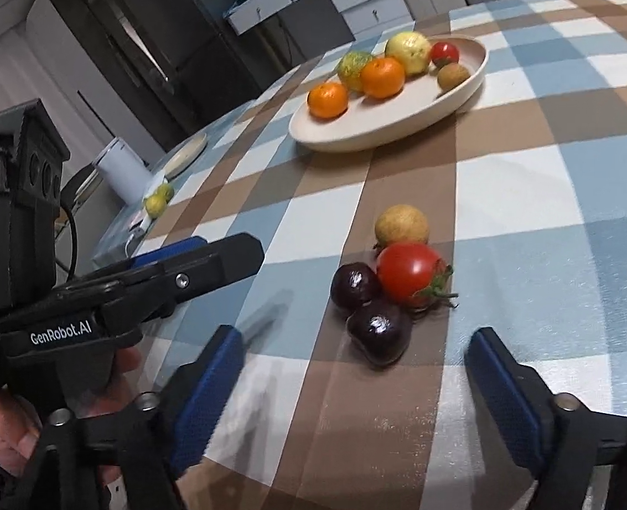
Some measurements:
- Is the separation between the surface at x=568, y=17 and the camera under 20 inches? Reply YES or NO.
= YES.
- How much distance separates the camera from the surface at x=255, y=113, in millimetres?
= 565
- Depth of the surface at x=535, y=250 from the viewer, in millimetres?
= 134
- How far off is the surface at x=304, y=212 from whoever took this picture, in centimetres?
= 25.9
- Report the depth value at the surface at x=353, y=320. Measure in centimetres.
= 14.0
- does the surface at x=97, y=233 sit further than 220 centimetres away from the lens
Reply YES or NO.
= NO.
